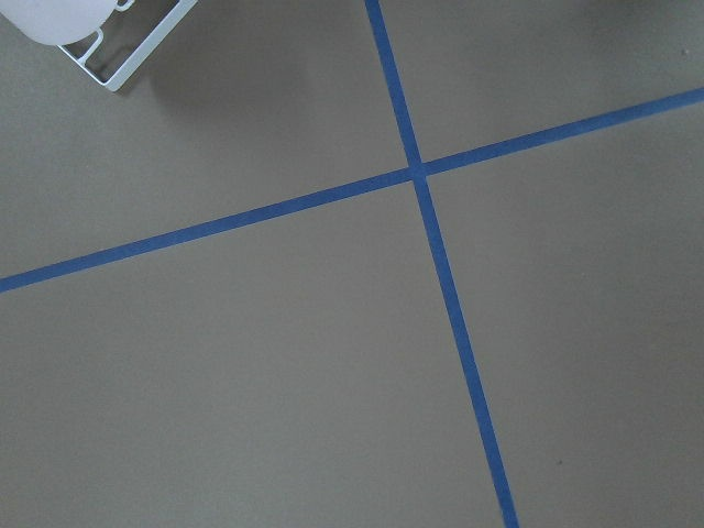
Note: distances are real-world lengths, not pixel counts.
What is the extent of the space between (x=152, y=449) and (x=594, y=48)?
449mm

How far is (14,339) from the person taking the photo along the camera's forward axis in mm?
401

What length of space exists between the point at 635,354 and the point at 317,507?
0.262 metres

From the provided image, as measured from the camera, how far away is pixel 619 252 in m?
0.374

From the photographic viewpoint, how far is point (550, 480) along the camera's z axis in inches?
14.83

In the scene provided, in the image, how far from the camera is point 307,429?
388 mm

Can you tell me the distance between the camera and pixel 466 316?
0.381 metres

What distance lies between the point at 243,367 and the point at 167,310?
0.241ft

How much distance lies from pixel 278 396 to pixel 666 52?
0.383 metres

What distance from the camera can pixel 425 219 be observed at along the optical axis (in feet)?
1.254

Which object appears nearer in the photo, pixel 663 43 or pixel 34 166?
pixel 663 43

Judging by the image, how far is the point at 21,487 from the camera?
401 mm

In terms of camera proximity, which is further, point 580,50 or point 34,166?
point 34,166

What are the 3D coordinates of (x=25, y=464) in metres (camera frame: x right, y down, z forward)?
(-0.257, 0.156, 0.401)

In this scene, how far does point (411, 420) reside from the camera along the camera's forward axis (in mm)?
383

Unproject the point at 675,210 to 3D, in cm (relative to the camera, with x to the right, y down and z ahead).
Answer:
(23.6, -4.1, 37.2)

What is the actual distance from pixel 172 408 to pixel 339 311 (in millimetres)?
149

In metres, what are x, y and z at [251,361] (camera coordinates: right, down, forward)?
(-0.077, 0.072, 0.390)

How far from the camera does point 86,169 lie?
1.304 feet

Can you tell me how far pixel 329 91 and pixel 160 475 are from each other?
0.321m
